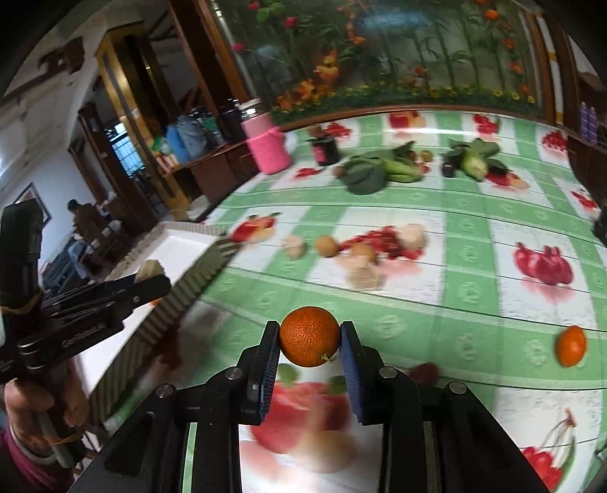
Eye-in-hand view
- pixel x=173, y=211 camera range: 2161 mm
- pixel x=173, y=211–pixel x=371, y=362 distance: 2605 mm
- pixel x=364, y=354 / pixel x=138, y=381 distance: 270 mm
- pixel x=371, y=362 range from camera: 86 mm
- true distance pixel x=249, y=164 to pixel x=360, y=332: 1525 mm
- pixel x=476, y=191 distance from viewpoint: 261 mm
- pixel x=364, y=354 camera range: 91 mm
- distance from camera to pixel x=360, y=332: 183 mm
